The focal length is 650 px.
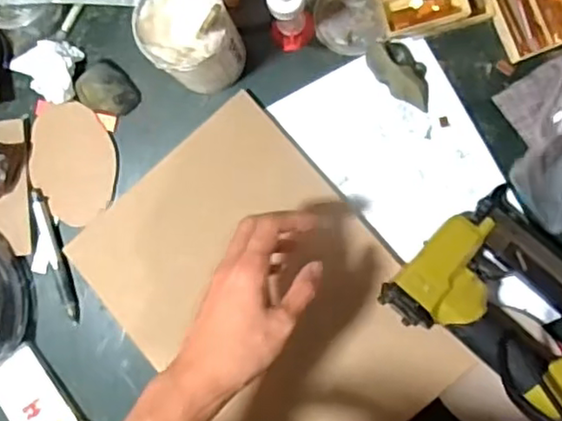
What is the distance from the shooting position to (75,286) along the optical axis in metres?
0.64

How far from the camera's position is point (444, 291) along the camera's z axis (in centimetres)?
56.9

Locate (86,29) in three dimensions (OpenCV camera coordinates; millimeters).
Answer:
(-202, -187, 644)

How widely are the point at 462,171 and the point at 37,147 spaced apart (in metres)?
0.42

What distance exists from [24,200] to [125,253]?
11.7cm

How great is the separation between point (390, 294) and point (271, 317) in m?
0.15

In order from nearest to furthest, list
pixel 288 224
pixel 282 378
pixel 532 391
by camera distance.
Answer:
pixel 288 224 → pixel 532 391 → pixel 282 378

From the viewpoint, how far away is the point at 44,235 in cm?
64.3

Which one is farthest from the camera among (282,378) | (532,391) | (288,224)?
(282,378)

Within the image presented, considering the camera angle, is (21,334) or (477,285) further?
(21,334)

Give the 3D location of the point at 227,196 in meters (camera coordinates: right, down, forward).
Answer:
(-0.052, -0.014, 0.617)

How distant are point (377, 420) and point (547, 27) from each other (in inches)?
15.41

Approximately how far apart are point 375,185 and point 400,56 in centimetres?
12.2

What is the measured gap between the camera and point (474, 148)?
0.61 meters

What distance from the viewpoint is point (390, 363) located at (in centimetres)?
60.6

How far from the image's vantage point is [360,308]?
2.004 ft

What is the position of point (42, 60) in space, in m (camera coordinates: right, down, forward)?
(-0.242, -0.152, 0.631)

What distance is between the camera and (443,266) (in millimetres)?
570

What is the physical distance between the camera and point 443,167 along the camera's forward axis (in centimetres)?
61.9

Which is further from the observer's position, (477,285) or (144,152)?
(144,152)

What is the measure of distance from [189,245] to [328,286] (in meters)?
0.14

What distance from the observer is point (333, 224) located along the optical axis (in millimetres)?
607
